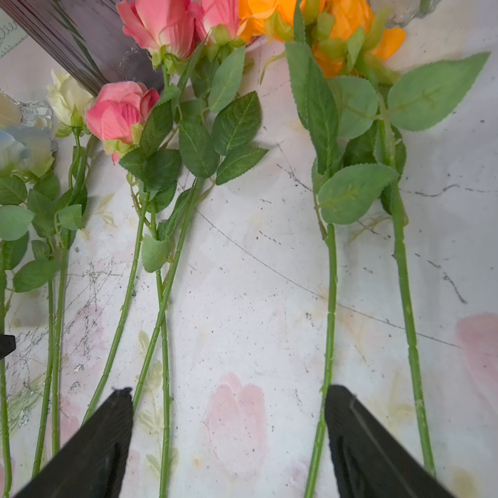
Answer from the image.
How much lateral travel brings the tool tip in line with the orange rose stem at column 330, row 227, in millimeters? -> About 70 millimeters right, I think.
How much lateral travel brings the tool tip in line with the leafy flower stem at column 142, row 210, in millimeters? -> About 83 millimeters left, I think.
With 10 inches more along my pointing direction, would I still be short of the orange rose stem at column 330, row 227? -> No
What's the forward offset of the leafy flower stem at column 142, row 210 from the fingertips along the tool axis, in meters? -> Close to 0.193 meters.
